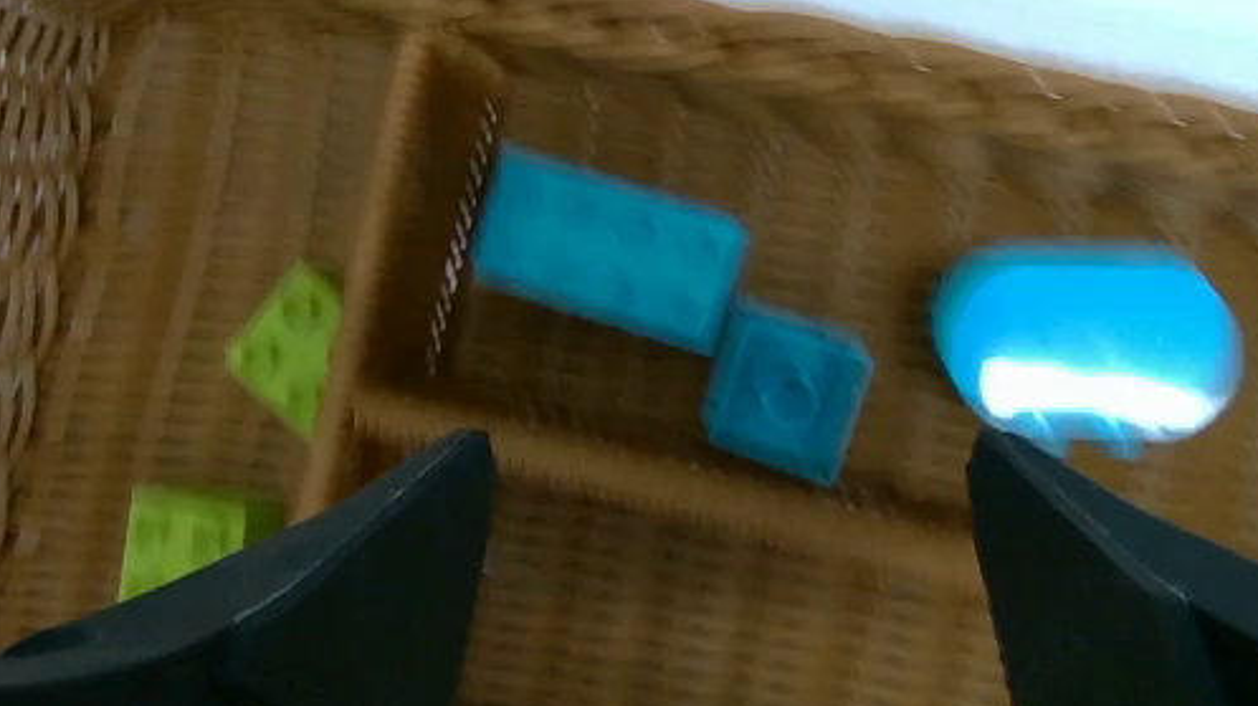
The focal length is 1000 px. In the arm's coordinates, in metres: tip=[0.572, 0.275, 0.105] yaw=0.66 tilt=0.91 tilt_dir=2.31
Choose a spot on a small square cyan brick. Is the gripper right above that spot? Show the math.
Small square cyan brick: pixel (785, 396)
Going straight down, the gripper lands at: (772, 419)
Error right in the image ≈ 0.003 m
Error up in the image ≈ 0.005 m
Image right, in the arm's axes = (cos(yaw), sin(yaw)) = (cos(0.66), sin(0.66)) = (0.790, 0.613)
Image up, in the arm's axes = (-sin(yaw), cos(yaw)) = (-0.613, 0.790)
Move = error right × image right + error up × image up = 0.003 × (0.790, 0.613) + 0.005 × (-0.613, 0.790) = (-0.001, 0.006) m
Target = tip + move = (0.572, 0.275) + (-0.001, 0.006) = (0.571, 0.281) m
Length of the move = √((-0.001)² + 0.006²) = 0.006 m
Lined up (within 0.02 m)? 0.006 < 0.02, so yes
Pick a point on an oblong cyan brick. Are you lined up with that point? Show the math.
Oblong cyan brick: pixel (608, 249)
Going straight down, the gripper lands at: (772, 419)
Error right in the image ≈ -0.040 m
Error up in the image ≈ 0.041 m
Image right, in the arm's axes = (cos(yaw), sin(yaw)) = (cos(0.66), sin(0.66)) = (0.790, 0.613)
Image up, in the arm's axes = (-sin(yaw), cos(yaw)) = (-0.613, 0.790)
Move = error right × image right + error up × image up = -0.040 × (0.790, 0.613) + 0.041 × (-0.613, 0.790) = (-0.057, 0.008) m
Target = tip + move = (0.572, 0.275) + (-0.057, 0.008) = (0.515, 0.283) m
Length of the move = √((-0.057)² + 0.008²) = 0.058 m
Lined up (within 0.02 m)? 0.058 ≥ 0.02, so no
